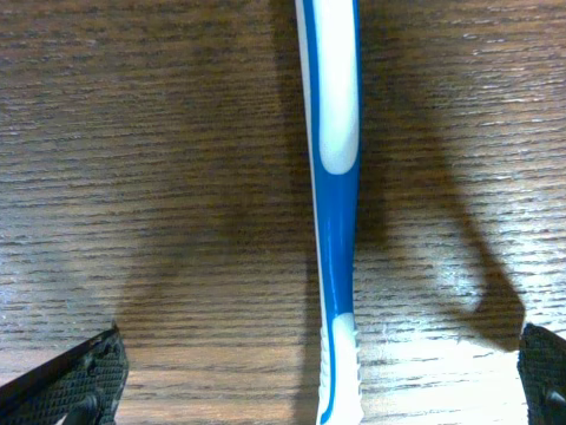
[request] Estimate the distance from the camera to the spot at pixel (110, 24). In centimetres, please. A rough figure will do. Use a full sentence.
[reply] In camera coordinates, the spot at pixel (110, 24) has a depth of 7 cm.
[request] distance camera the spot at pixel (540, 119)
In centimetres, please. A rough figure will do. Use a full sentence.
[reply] From the viewpoint of this photo, the spot at pixel (540, 119) is 8 cm away.
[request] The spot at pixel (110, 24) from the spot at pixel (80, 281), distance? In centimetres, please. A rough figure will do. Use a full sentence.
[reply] The distance separating the spot at pixel (110, 24) and the spot at pixel (80, 281) is roughly 6 cm.
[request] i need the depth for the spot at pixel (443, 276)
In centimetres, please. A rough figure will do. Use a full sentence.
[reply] The depth of the spot at pixel (443, 276) is 9 cm.
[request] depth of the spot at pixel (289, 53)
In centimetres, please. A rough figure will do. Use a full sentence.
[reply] The estimated depth of the spot at pixel (289, 53) from the camera is 7 cm.
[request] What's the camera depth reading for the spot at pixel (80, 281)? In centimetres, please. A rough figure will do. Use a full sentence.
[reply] The depth of the spot at pixel (80, 281) is 9 cm.
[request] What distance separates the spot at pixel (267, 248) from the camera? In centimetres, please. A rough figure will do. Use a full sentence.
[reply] The spot at pixel (267, 248) has a depth from the camera of 9 cm.
